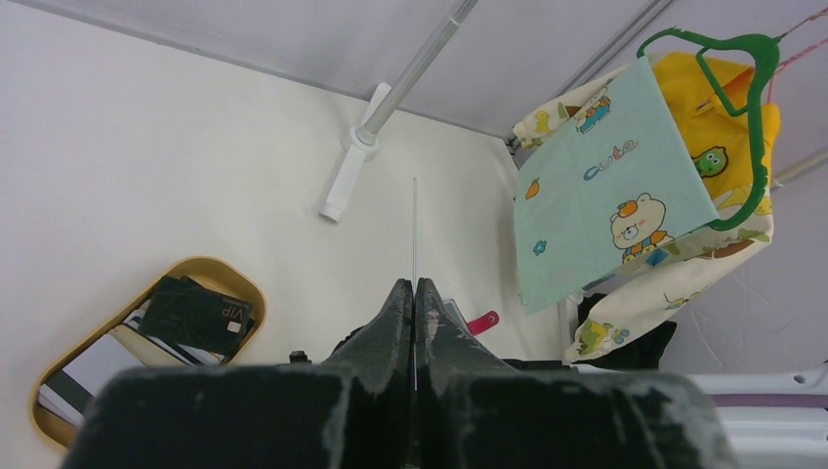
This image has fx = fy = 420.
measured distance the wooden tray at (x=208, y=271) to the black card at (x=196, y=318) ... 5 centimetres
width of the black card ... 5 centimetres
